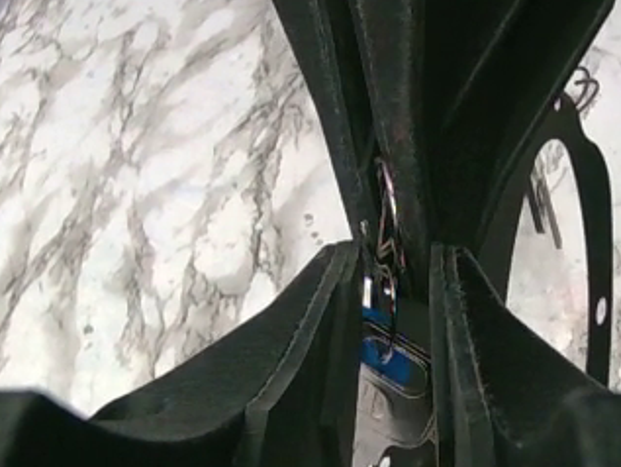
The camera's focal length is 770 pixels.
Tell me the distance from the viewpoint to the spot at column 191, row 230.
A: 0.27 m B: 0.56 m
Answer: B: 0.56 m
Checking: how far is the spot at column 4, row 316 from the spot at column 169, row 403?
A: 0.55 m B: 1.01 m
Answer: A: 0.55 m
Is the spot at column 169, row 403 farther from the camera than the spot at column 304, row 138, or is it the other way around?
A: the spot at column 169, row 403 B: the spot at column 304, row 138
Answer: B: the spot at column 304, row 138
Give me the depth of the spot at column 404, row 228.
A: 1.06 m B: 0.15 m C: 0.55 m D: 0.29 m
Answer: B: 0.15 m
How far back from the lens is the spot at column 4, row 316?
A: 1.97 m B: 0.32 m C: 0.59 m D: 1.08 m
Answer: C: 0.59 m
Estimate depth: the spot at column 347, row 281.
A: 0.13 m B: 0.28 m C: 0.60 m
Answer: A: 0.13 m
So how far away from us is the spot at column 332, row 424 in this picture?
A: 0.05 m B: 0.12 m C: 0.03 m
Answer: B: 0.12 m
